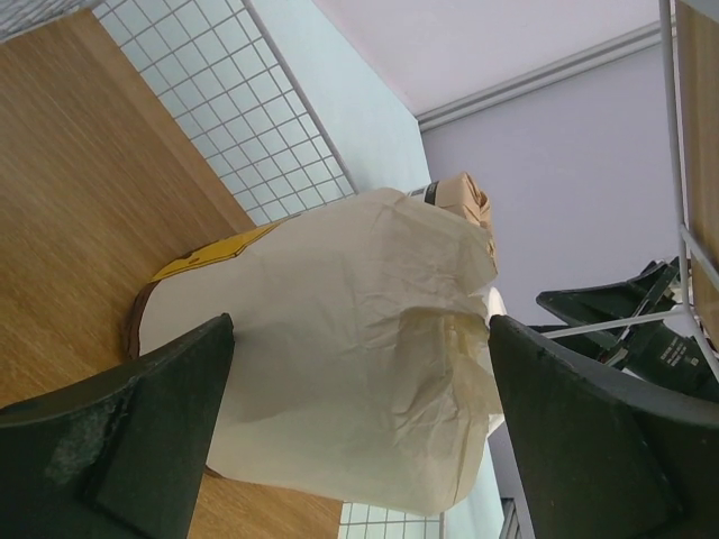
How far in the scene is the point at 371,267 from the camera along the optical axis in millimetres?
137

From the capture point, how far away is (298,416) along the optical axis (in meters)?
0.14

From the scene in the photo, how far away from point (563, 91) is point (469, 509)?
2.267 feet

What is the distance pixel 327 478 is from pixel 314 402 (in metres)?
0.03

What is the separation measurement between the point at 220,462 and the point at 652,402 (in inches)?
6.03

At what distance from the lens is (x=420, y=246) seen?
0.483 feet

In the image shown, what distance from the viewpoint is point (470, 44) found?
2.129 ft

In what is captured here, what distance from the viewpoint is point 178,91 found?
256 mm

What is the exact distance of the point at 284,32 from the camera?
40.4 centimetres

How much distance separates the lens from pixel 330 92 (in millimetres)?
473

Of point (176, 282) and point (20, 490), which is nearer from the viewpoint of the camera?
point (20, 490)

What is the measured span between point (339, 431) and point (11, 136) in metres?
0.15

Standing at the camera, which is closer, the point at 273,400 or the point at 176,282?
the point at 273,400

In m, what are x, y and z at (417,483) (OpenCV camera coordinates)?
(0.017, 0.068, 0.141)

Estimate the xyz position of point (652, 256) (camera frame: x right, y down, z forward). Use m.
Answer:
(0.468, -0.027, 0.704)

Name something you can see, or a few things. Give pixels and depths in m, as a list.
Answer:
- cream roll [348,359]: 0.130 m

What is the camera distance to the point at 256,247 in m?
0.17

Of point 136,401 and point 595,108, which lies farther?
point 595,108
